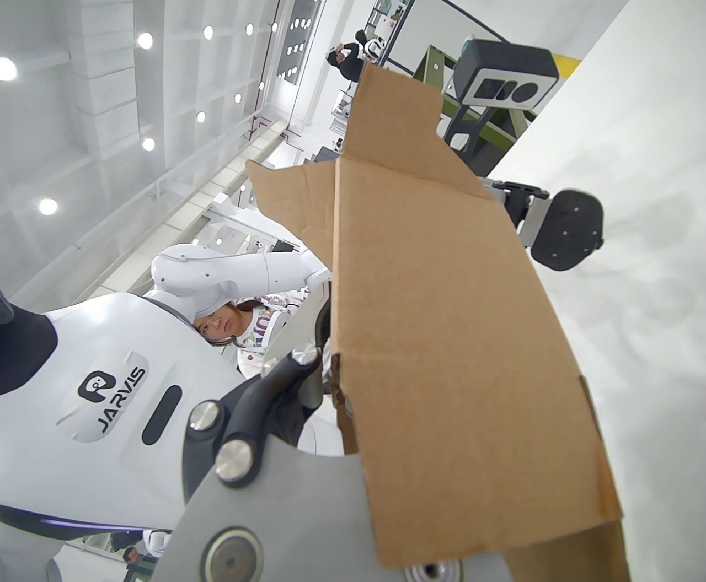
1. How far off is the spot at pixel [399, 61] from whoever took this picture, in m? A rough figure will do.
Approximately 1.29 m
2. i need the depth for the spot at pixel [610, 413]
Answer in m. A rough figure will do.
Approximately 0.22 m
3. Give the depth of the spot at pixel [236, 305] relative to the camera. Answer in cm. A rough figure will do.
Approximately 99 cm
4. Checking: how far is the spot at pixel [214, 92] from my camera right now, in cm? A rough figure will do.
Approximately 540 cm
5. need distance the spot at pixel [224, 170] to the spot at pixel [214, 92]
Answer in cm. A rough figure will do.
Approximately 165 cm
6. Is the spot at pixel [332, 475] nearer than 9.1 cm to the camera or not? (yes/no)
Yes
